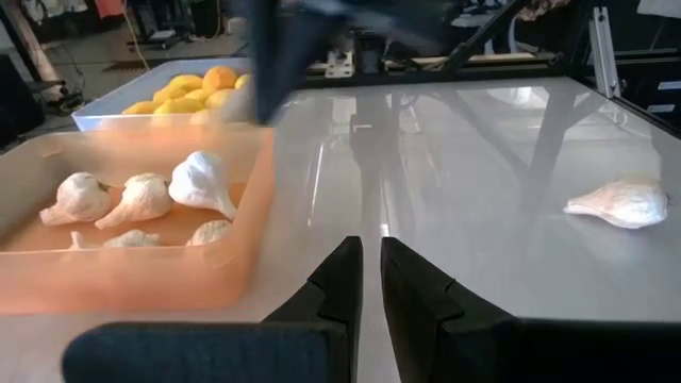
From the camera's viewpoint, the farther of the spot at (94,151) and the spot at (199,156) is the spot at (94,151).
The camera sees the spot at (130,310) at a depth of 243 mm.
The camera is separated from the spot at (294,270) by 268 mm.
Weighing the spot at (82,49) against the spot at (458,256) for camera distance, the nearer is the spot at (458,256).
The distance from the camera to the spot at (422,190) is 345 mm.
